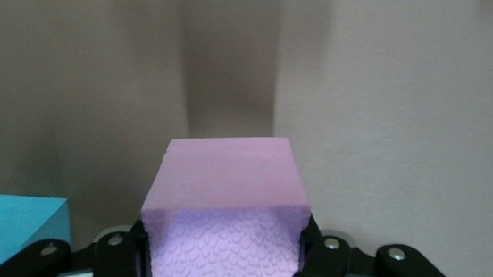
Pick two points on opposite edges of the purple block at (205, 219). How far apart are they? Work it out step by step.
Real size ≈ 5.8 cm
Edges: (143, 219), (307, 219)
Size in pixels = 307 - 143 = 164 px
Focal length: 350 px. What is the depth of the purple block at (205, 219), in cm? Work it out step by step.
Distance from the camera = focal length * real size / size in pixels = 350 * 5.8 / 164 = 12.4 cm
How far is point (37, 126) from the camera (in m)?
0.270
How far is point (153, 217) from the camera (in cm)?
11.9
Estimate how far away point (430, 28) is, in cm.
21.3
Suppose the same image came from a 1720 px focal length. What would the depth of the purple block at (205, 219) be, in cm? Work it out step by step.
Distance from the camera = focal length * real size / size in pixels = 1720 * 5.8 / 164 = 60.8 cm
